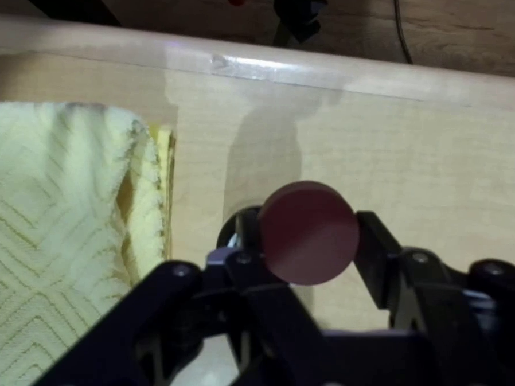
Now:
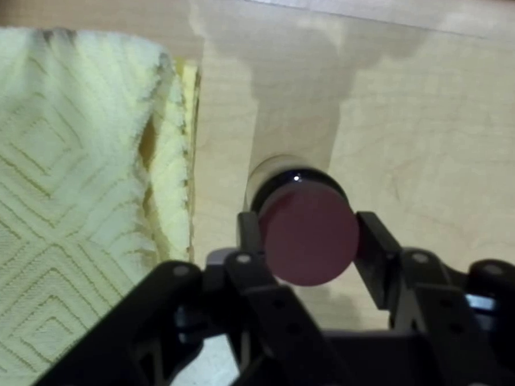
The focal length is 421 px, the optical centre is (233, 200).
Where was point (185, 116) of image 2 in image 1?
[160, 173]
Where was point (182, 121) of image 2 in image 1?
[157, 178]
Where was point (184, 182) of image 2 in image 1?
[161, 232]
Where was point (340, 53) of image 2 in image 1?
[298, 115]
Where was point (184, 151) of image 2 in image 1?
[160, 204]
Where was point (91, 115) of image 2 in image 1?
[74, 173]
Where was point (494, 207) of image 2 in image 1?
[449, 249]
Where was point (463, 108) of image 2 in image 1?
[411, 161]
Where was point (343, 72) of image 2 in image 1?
[302, 132]
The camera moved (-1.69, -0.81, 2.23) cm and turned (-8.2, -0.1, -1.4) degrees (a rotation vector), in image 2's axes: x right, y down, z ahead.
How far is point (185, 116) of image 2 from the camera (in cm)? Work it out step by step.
Same point in image 1: (160, 173)
Lens distortion: small
With the camera's turn undone = (160, 173) rotated by (8.2, 0.1, 1.4) degrees = (161, 110)
Parallax in x = 161 − 185 = -24 px
Pixels from centre = 161 − 233 = -72 px
Depth = (focal length × move right − pixels from centre × move ahead) / parallax = (421 × (-1.69) − (-72) × 2.23) / (-24) = (-711.49 − (-160.56)) / (-24) = -550.93 / (-24) = 23.0 cm
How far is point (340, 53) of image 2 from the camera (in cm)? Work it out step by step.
Same point in image 1: (298, 115)
Lens distortion: small
With the camera's turn undone = (298, 115) rotated by (8.2, 0.1, 1.4) degrees = (304, 52)
Parallax in x = 304 − 340 = -36 px
Pixels from centre = 304 − 233 = 71 px
Depth = (focal length × move right − pixels from centre × move ahead) / parallax = (421 × (-1.69) − 71 × 2.23) / (-36) = (-711.49 − 158.33) / (-36) = -869.82 / (-36) = 24.2 cm
